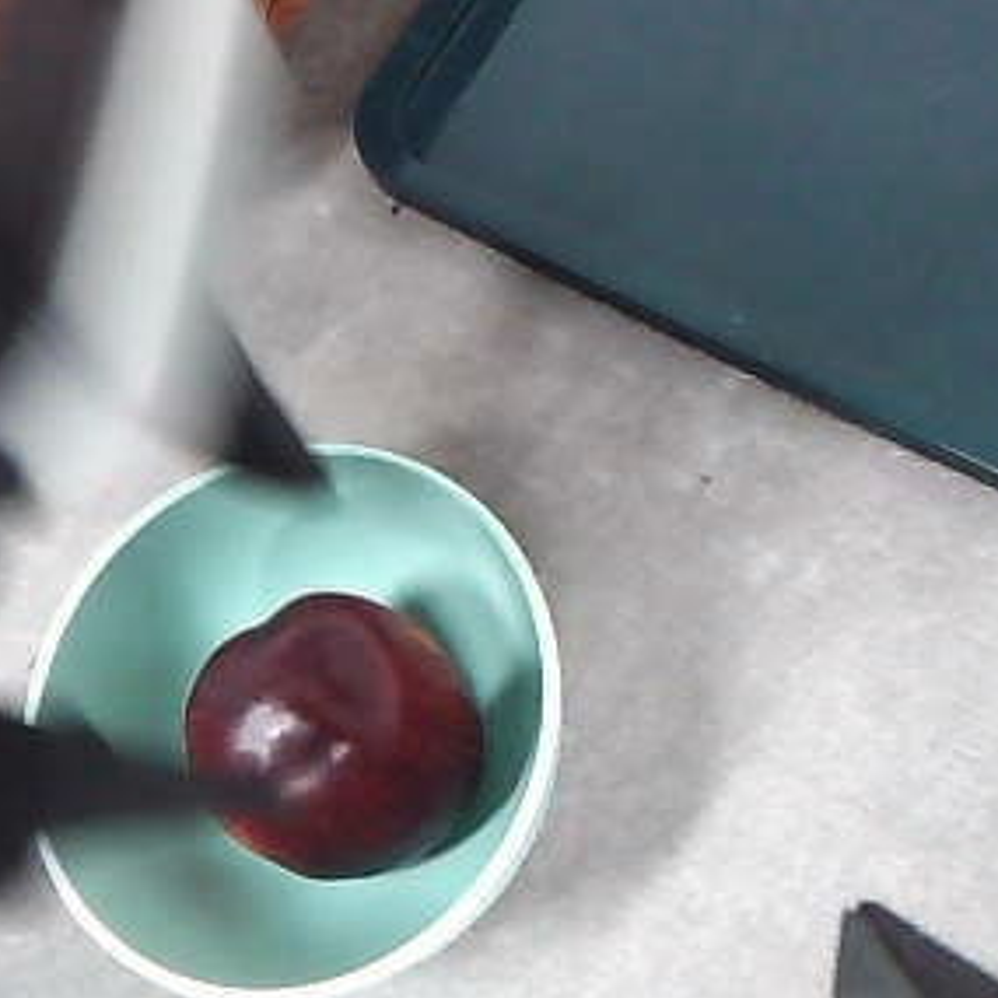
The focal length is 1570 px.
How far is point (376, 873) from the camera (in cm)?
35.9
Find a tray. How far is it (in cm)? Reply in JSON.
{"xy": [996, 134], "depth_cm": 37.4}
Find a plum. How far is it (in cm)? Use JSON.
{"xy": [334, 737], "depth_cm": 31.8}
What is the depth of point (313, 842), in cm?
32.5
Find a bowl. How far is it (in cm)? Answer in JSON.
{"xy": [127, 905], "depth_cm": 33.9}
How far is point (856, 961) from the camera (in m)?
0.117
